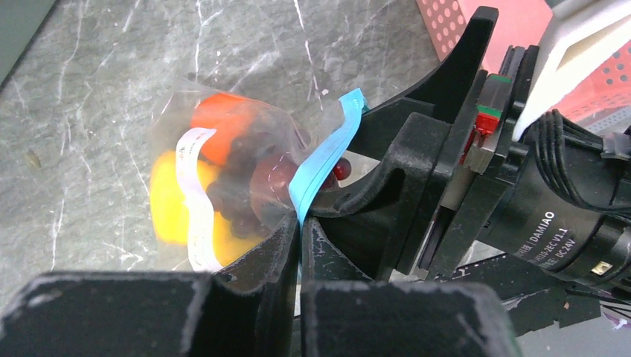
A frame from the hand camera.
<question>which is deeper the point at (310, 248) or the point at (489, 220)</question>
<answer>The point at (489, 220).</answer>
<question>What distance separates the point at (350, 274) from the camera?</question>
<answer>8.0 centimetres.</answer>
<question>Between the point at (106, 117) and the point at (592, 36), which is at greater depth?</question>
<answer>The point at (106, 117).</answer>
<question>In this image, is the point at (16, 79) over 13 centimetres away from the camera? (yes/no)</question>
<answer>Yes.</answer>
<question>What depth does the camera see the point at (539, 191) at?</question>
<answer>11.5 centimetres.</answer>
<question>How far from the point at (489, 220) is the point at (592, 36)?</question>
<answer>6.7 centimetres.</answer>
